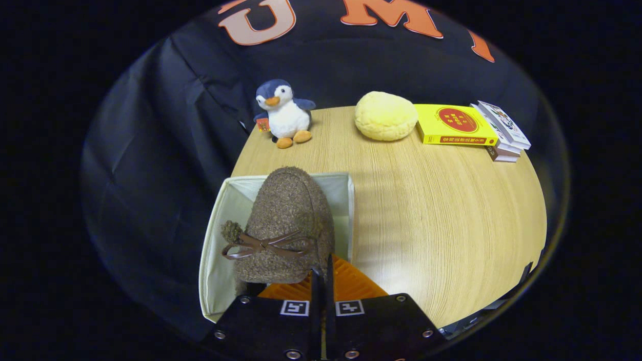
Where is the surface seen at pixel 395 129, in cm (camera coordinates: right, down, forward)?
(17.8, -14.4, 36.5)

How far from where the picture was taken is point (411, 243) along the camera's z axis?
0.28 meters

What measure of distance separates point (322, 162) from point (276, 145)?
183mm

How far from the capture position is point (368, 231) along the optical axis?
31.3 centimetres

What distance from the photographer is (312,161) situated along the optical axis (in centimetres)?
44.6

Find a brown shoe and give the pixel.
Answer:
(285,228)

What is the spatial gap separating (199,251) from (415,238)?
35.47 inches

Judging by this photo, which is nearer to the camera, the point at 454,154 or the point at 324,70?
the point at 454,154

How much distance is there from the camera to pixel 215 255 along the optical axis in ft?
0.59

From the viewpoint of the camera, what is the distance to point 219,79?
21.83 inches

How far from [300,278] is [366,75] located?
2.186ft

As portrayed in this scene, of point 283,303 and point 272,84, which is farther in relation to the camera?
point 272,84

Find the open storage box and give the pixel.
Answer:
(216,243)

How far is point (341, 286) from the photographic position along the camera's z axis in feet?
0.28

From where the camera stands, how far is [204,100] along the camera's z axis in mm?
583

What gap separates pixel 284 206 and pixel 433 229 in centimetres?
30.9

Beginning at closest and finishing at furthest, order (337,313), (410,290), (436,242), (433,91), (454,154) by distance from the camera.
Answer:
(337,313) < (410,290) < (436,242) < (454,154) < (433,91)

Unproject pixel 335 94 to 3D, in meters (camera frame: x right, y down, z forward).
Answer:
(0.054, -0.395, 0.591)

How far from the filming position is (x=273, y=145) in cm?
51.8
